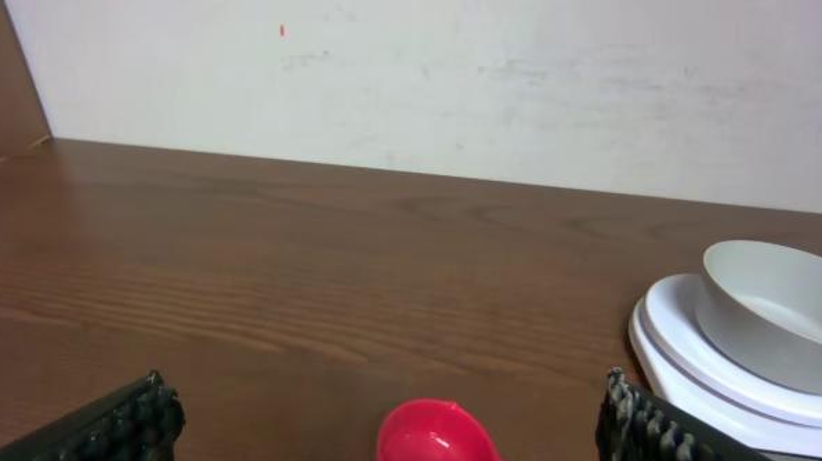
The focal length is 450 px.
To place the bowl at pixel x=750, y=269 at the scale at pixel x=771, y=416, would a person move it down or up in the picture?
down
Which sideways move, left or right, lines the gripper up with the scale at pixel x=771, y=416?
right
If the gripper moves right, does it get farther from the bowl at pixel x=750, y=269? (Y/N)
N.
Would the gripper's fingertips pass the scale at pixel x=771, y=416 on a forward move of 7.6 cm? (Y/N)
N.
